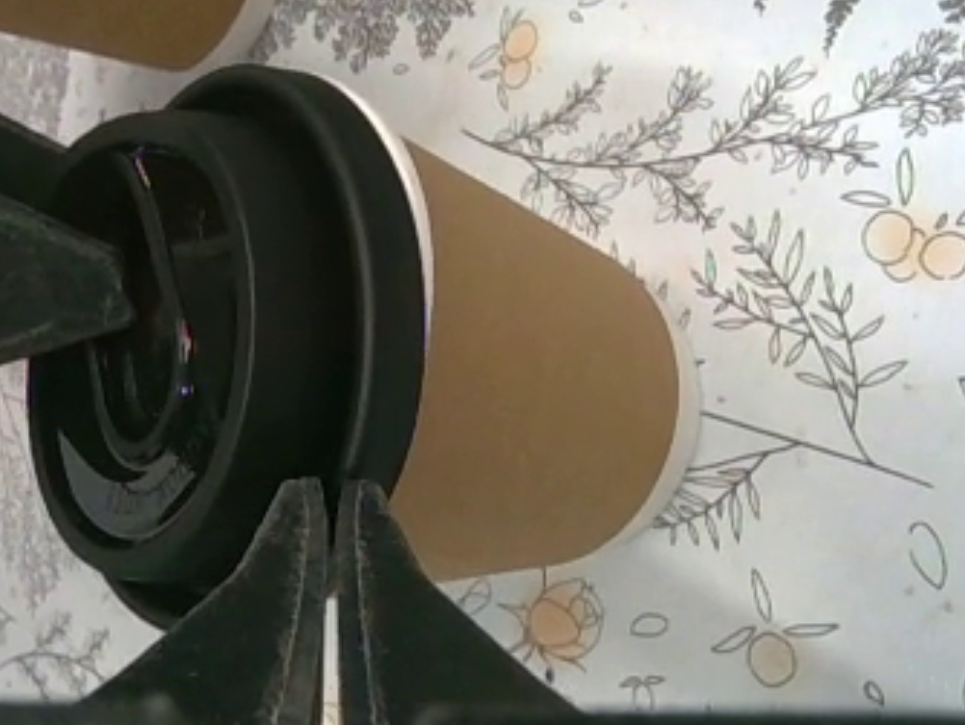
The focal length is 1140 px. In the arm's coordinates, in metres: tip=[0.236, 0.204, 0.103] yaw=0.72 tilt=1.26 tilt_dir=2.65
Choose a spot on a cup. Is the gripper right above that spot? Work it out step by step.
Cup: pixel (362, 316)
Where the gripper would land: (724, 547)
Error right in the picture: about 0.006 m (measured in the arm's xy plane; from this camera angle, the point appears left of the landing spot)
Error up in the picture: about 0.025 m
Picture right, in the arm's axes = (cos(yaw), sin(yaw)) = (cos(0.72), sin(0.72)) = (0.752, 0.659)
Picture up, in the arm's axes = (-sin(yaw), cos(yaw)) = (-0.659, 0.752)
Move = error right * picture right + error up * picture up = 0.006 * (0.752, 0.659) + 0.025 * (-0.659, 0.752) = (-0.012, 0.023) m
Goal = tip + move = (0.236, 0.204) + (-0.012, 0.023) = (0.224, 0.227) m
Distance to move = sqrt((-0.012)^2 + 0.023^2) = 0.026 m
Lined up (within 0.02 m)? 0.026 >= 0.02, so no
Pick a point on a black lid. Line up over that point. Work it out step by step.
Black lid: pixel (252, 209)
Where the gripper would land: (724, 547)
Error right in the picture: about -0.002 m
Error up in the picture: about 0.039 m
Picture right, in the arm's axes = (cos(yaw), sin(yaw)) = (cos(0.72), sin(0.72)) = (0.752, 0.659)
Picture up, in the arm's axes = (-sin(yaw), cos(yaw)) = (-0.659, 0.752)
Move = error right * picture right + error up * picture up = -0.002 * (0.752, 0.659) + 0.039 * (-0.659, 0.752) = (-0.027, 0.028) m
Goal = tip + move = (0.236, 0.204) + (-0.027, 0.028) = (0.209, 0.232) m
Distance to move = sqrt((-0.027)^2 + 0.028^2) = 0.039 m
Lined up to begin with (within 0.02 m)? 0.039 >= 0.02, so no
